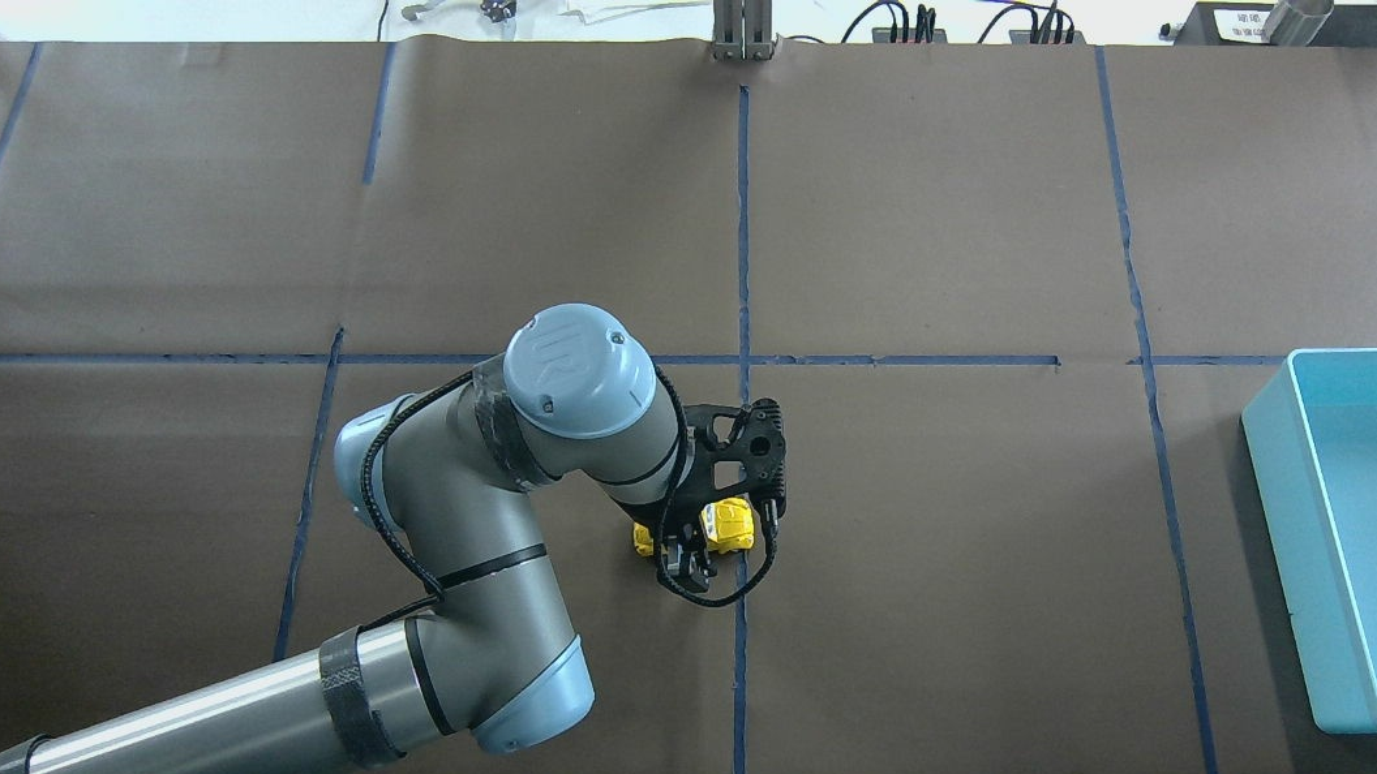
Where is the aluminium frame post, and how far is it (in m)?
(742, 30), 0.990 m
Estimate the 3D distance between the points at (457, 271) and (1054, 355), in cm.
60.8
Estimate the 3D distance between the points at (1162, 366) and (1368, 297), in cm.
24.1
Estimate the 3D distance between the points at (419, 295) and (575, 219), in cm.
17.7
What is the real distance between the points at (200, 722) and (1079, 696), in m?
0.651
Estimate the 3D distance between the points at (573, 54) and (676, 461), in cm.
65.1
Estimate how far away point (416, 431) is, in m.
0.529
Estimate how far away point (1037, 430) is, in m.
0.872
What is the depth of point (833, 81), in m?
1.025
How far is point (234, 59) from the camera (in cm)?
102.7
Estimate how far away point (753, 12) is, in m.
0.972
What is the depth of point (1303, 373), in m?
0.800
